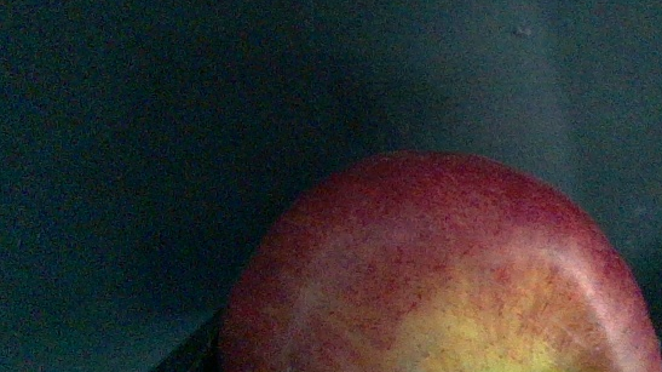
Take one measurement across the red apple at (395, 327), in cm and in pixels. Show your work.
Real size ~ 6.6 cm
Endpoints: (223, 327), (652, 327)
Size in pixels = 652 - 223 = 429 px
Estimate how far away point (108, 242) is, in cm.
13.5
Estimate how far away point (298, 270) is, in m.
0.07
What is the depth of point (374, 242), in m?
0.06
